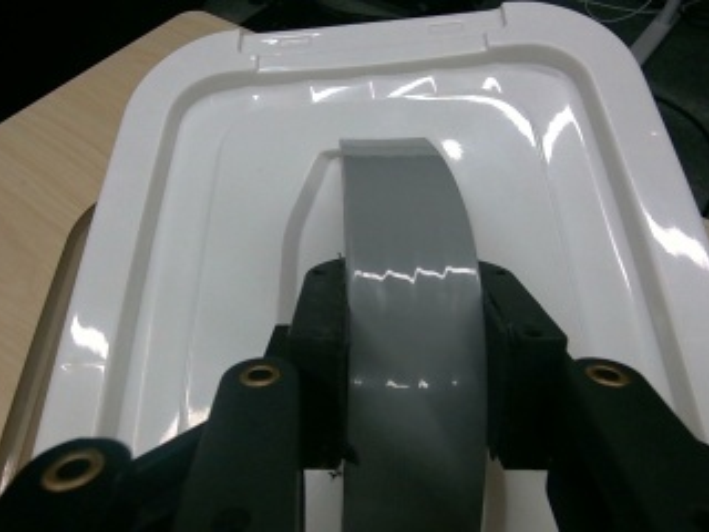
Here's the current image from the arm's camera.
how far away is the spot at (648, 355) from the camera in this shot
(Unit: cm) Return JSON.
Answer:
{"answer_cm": 11.2}
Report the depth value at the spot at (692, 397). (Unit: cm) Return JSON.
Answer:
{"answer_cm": 9.4}
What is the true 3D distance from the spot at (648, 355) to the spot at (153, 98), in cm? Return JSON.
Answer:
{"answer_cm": 18.0}
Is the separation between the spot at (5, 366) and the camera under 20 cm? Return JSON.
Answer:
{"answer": false}
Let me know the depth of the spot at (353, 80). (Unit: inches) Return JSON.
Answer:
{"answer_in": 7.0}
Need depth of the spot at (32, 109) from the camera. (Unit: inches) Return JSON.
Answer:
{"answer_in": 19.3}
